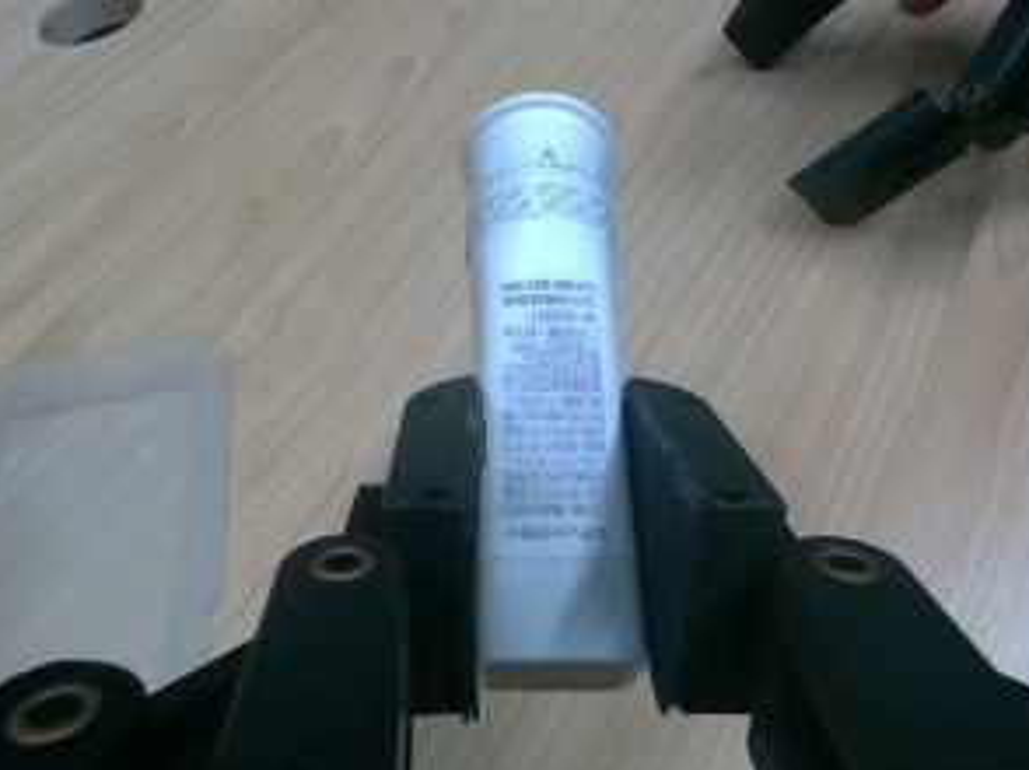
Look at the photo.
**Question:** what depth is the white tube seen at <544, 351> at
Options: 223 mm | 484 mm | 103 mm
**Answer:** 103 mm

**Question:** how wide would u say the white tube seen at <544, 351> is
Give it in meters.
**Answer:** 0.019 m

